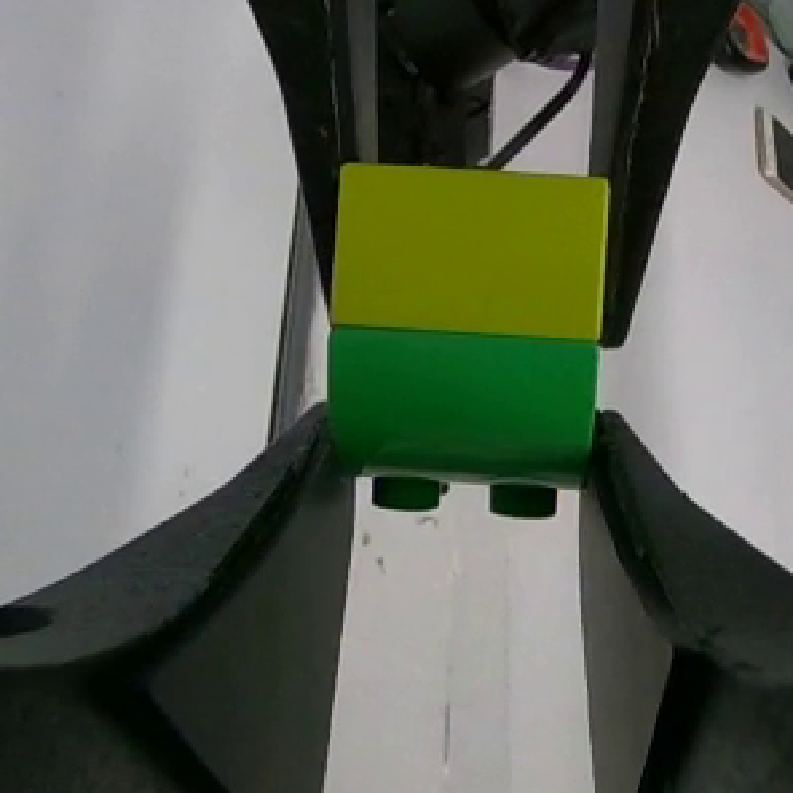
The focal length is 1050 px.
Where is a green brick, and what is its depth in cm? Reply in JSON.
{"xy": [448, 408], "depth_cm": 12.5}
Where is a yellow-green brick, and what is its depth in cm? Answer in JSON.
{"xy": [472, 253], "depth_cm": 12.2}
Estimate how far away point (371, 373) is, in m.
0.12
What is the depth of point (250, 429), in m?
0.41
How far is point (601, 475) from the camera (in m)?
0.12
